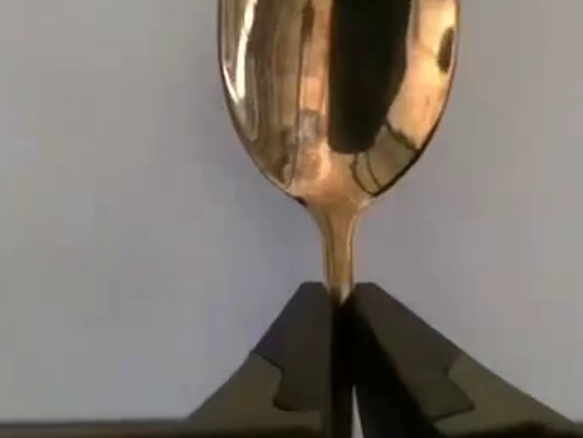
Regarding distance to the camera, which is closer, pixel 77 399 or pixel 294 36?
pixel 294 36

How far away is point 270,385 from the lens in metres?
0.066

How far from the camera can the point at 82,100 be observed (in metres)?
0.139

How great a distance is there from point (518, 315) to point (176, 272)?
0.282 feet

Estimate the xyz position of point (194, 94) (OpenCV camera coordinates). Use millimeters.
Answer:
(-25, -31, 140)

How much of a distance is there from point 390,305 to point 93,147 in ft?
0.280

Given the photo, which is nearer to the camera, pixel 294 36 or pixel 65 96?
pixel 294 36

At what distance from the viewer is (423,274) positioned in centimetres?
14.0

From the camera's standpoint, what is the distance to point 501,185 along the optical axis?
0.142 m

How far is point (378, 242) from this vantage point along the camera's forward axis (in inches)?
5.51

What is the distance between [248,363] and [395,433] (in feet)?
0.074

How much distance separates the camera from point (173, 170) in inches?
5.46

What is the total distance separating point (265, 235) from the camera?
139 mm

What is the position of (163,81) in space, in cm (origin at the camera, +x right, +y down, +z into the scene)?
(-3.2, -3.4, 14.0)

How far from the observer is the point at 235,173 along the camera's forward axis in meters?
0.139

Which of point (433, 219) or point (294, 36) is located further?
point (433, 219)

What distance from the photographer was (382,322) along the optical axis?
0.284 ft

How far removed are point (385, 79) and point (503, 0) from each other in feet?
0.211

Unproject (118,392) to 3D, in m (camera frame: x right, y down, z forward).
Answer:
(-0.042, 0.042, 0.134)

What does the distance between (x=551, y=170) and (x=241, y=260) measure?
0.269 feet
